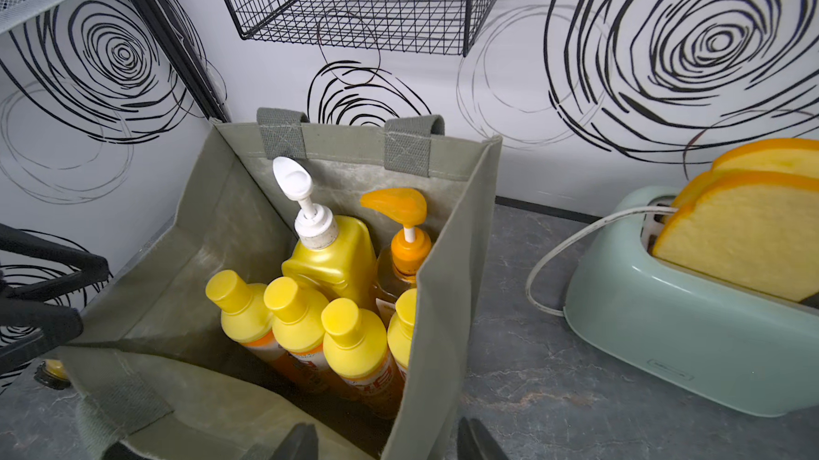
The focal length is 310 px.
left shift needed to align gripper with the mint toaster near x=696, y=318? no
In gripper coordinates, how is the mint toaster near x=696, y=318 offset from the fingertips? 28.0 centimeters right, 8.4 centimeters down, 16.8 centimeters forward
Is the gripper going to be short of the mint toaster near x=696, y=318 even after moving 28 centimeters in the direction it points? no
